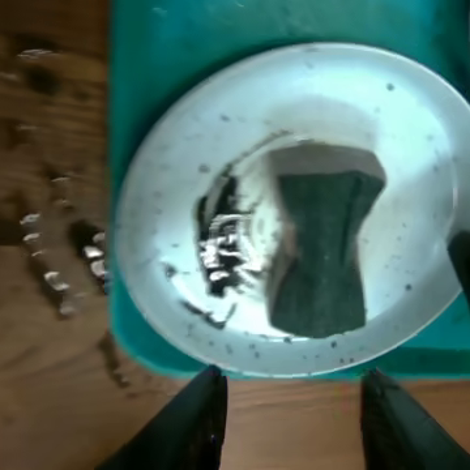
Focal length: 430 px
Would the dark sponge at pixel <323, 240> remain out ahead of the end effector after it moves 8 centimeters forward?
Yes
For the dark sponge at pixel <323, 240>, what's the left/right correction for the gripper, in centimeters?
Right 1.4 centimeters
